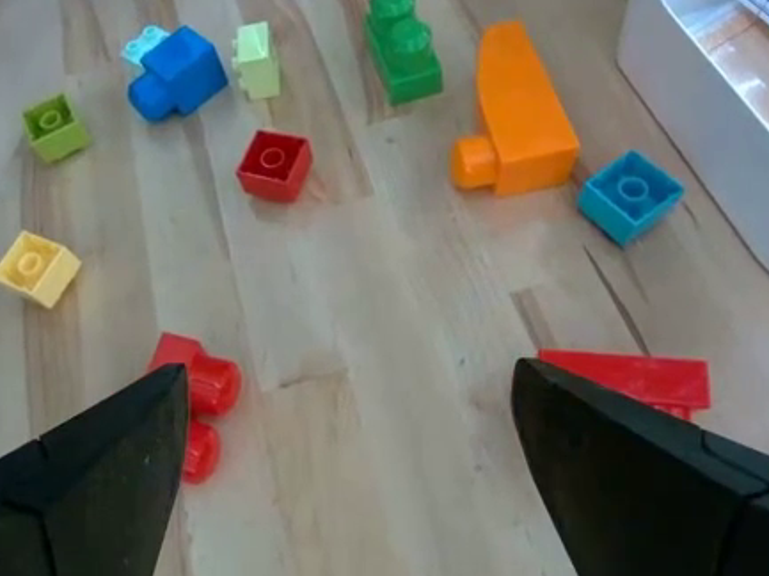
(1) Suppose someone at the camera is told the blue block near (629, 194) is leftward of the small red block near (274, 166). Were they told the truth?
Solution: no
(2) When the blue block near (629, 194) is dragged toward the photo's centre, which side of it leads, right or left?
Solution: left
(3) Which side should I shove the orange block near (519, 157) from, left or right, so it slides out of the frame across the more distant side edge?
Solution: right
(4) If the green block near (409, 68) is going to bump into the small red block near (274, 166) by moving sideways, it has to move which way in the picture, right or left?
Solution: left
